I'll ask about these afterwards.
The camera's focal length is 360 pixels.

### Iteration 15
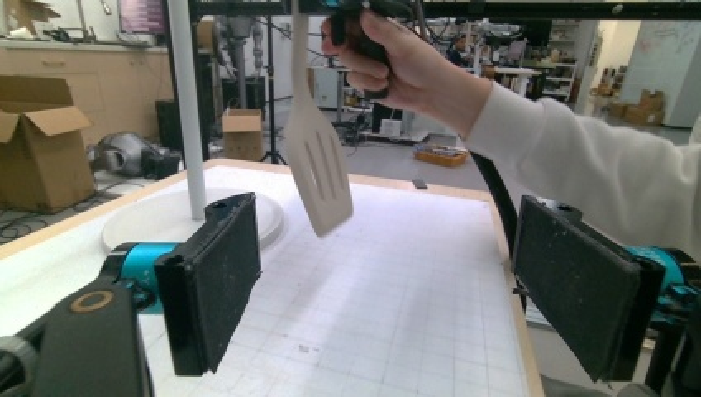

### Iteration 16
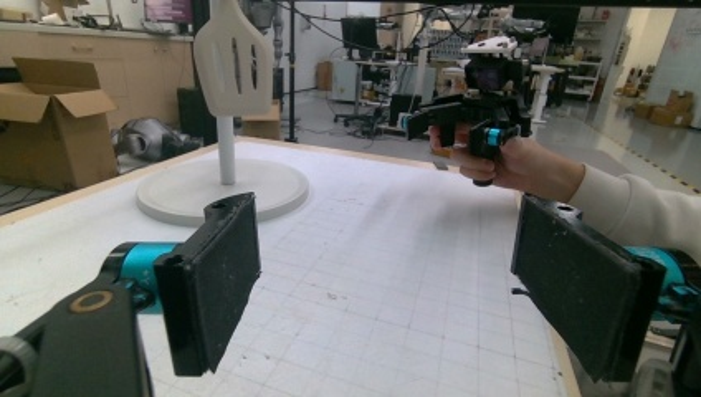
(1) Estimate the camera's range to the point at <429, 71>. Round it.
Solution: 12 ft
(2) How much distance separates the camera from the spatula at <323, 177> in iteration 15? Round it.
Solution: 1 ft
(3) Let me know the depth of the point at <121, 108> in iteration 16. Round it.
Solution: 9 ft
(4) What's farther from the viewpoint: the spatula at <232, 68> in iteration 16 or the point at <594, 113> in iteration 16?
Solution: the point at <594, 113> in iteration 16
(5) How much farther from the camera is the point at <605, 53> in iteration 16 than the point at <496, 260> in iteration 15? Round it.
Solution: 15 ft
